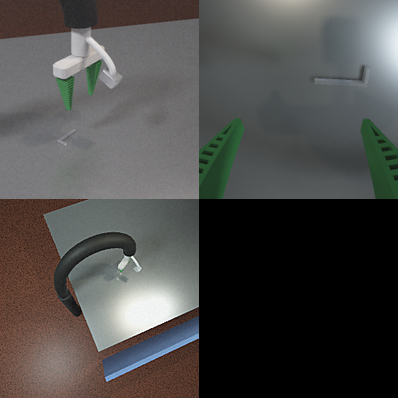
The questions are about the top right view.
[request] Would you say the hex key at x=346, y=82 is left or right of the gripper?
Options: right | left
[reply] right
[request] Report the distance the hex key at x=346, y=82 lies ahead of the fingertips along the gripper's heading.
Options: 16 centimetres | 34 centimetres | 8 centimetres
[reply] 8 centimetres
